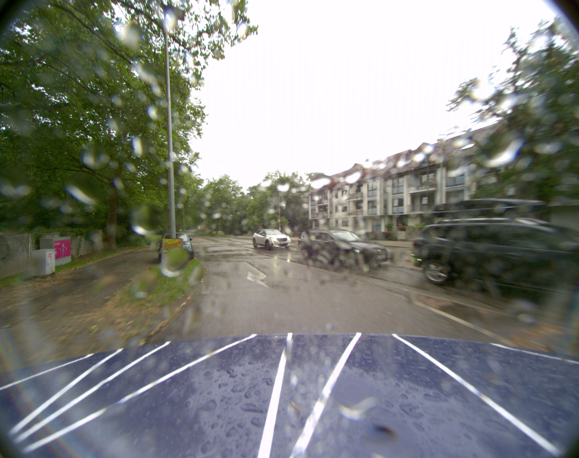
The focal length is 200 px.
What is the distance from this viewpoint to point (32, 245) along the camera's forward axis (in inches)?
411

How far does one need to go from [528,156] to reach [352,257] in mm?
16915

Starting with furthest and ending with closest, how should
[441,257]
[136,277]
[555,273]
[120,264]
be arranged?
[120,264]
[136,277]
[441,257]
[555,273]

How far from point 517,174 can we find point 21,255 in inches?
1164

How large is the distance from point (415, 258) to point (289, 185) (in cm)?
4546

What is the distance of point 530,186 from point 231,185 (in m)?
63.1

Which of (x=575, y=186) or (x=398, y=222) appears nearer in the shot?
(x=575, y=186)

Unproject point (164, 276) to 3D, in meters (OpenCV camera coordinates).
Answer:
(-4.17, 1.50, 6.72)

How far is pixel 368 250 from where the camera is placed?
24.9 ft

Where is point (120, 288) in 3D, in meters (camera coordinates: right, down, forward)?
(-5.13, 1.72, 6.12)

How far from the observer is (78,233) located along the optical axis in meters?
14.7

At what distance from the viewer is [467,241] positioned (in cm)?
499

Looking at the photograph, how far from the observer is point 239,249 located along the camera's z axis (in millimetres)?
17102

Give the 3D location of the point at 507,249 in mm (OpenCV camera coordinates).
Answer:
(4414, 378, 4136)

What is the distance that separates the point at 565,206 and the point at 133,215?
42.1 meters

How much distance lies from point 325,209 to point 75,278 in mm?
38703

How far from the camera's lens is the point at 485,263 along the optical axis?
4.33 meters

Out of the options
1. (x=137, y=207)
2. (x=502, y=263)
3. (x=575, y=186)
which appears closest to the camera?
(x=502, y=263)

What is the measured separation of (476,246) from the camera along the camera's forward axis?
4937 mm

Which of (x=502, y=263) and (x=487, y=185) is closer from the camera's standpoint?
(x=502, y=263)

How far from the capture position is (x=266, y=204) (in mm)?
56140

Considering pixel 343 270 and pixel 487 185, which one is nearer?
pixel 343 270

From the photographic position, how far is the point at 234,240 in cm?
2904
